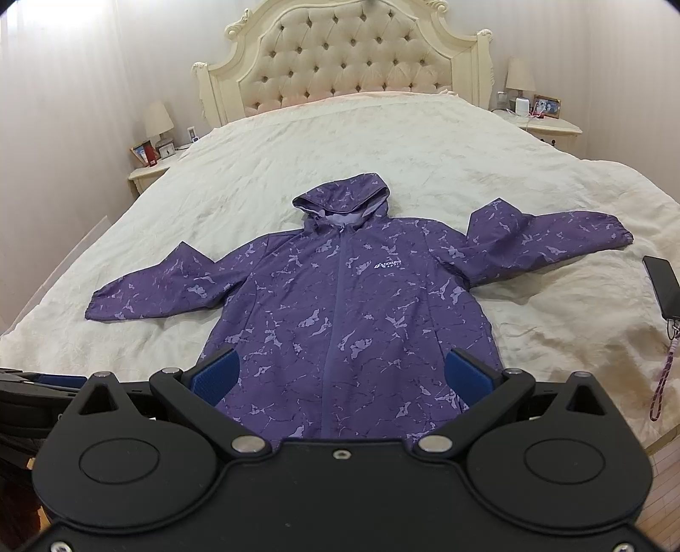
[INFO] small white logo pixel: <388, 264>
[INFO] pixel <477, 38> rearward offset from pixel <264, 484>: 127.9 centimeters
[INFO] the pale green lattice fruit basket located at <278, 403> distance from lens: not in the image
